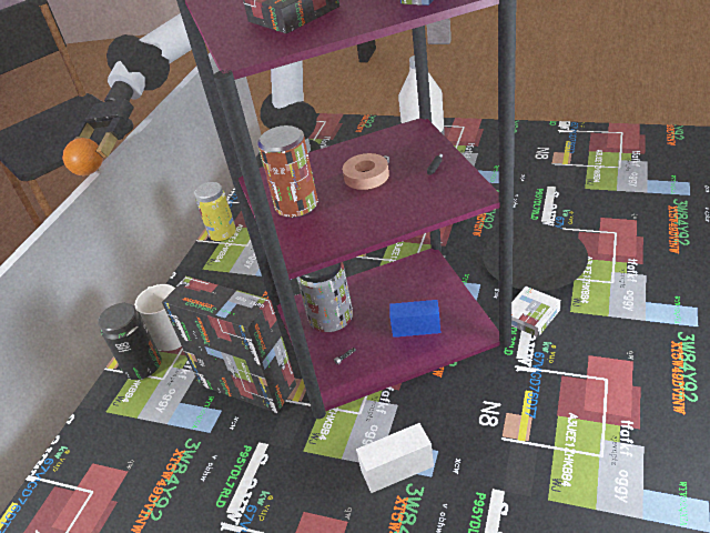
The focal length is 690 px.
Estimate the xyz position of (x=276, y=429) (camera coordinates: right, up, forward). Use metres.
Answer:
(-0.127, -0.264, 1.125)

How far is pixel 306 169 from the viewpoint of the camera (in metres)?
0.992

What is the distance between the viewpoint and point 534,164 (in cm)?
157.2

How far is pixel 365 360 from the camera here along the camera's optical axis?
3.921 feet

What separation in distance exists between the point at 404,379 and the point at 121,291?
2.220ft

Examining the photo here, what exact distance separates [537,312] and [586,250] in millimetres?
203

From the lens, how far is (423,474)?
3.369 feet

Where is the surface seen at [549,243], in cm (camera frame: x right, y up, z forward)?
(38.3, 4.5, 136.1)

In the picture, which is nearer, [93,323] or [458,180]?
[458,180]

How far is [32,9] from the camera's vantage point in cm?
248.6

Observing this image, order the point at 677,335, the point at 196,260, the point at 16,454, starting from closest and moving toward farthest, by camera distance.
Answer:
the point at 677,335
the point at 16,454
the point at 196,260

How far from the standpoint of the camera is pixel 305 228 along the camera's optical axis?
1.009 meters

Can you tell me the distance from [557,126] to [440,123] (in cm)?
40.4

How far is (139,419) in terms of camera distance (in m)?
1.181

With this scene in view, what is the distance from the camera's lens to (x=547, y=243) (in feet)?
4.468

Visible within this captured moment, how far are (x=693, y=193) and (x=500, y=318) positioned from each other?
0.580 m

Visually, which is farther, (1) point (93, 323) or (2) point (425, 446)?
(1) point (93, 323)
